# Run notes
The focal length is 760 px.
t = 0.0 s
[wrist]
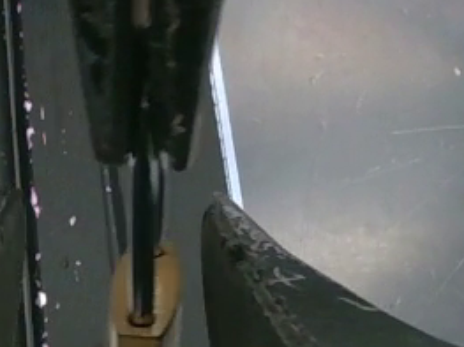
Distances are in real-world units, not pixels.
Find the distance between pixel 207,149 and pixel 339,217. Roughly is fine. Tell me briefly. Roughly 4in.
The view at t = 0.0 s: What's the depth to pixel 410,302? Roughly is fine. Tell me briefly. That's 20in.
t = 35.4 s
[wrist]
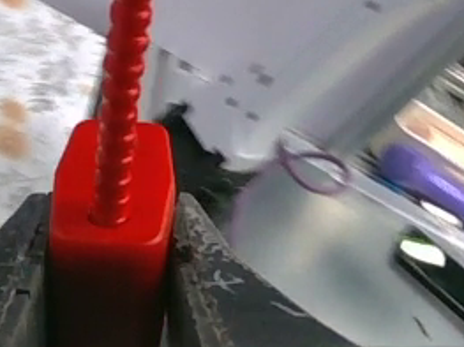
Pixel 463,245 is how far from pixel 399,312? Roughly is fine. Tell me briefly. roughly 9in
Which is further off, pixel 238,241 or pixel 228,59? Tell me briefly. The farther one is pixel 228,59.
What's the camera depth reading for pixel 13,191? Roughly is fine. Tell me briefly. 24in from the camera.
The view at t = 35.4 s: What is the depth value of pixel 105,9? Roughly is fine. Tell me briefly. Approximately 34in.
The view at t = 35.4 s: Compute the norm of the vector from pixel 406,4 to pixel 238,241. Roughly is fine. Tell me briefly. 13in
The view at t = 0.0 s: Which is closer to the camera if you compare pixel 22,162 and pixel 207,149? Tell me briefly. Pretty sure it's pixel 22,162.
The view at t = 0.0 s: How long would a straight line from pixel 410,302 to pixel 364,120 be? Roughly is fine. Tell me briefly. Estimated: 5in.
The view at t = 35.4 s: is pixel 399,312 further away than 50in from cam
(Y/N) N
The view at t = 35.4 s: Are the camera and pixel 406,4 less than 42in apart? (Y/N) Y
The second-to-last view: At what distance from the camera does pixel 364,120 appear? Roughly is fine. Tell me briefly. Its depth is about 21in.
